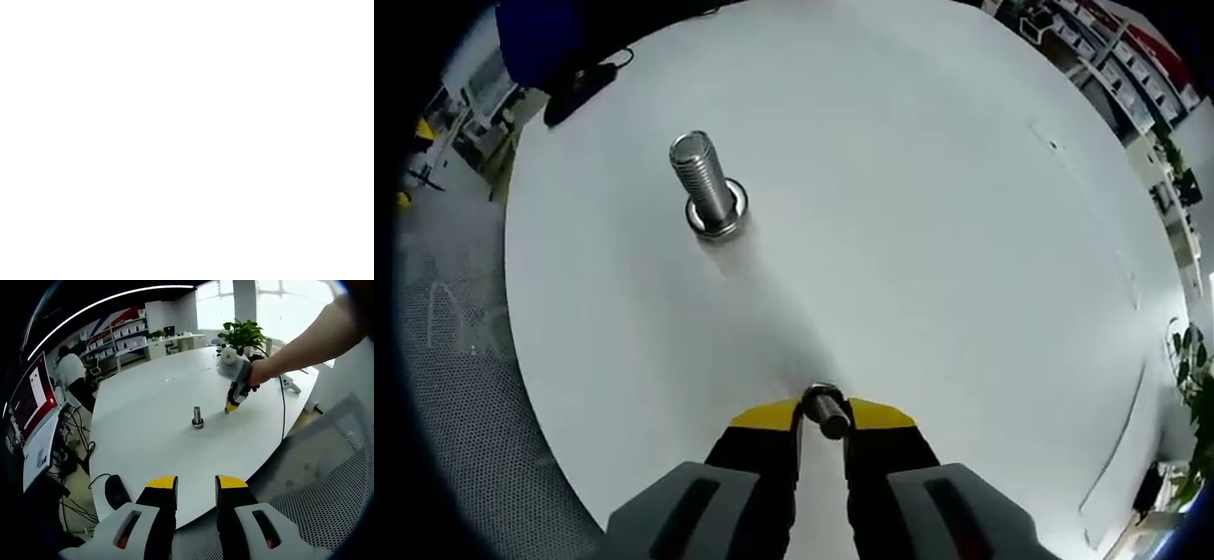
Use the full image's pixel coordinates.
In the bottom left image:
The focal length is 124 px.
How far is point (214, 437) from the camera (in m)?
0.35
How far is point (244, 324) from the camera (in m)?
0.72
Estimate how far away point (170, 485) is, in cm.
9.0
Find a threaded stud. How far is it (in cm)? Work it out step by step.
Position in the image: (197, 417)
Edge pixels: (197, 406), (197, 428)
Size in the image = 428 - 406 = 22 px
Real size ~ 6.6 cm
Distance = focal length * real size / size in the image = 124 * 6.6 / 22 = 37.2 cm
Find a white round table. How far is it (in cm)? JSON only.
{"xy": [146, 426], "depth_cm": 39.9}
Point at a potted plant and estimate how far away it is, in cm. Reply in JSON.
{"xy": [243, 335], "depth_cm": 74.8}
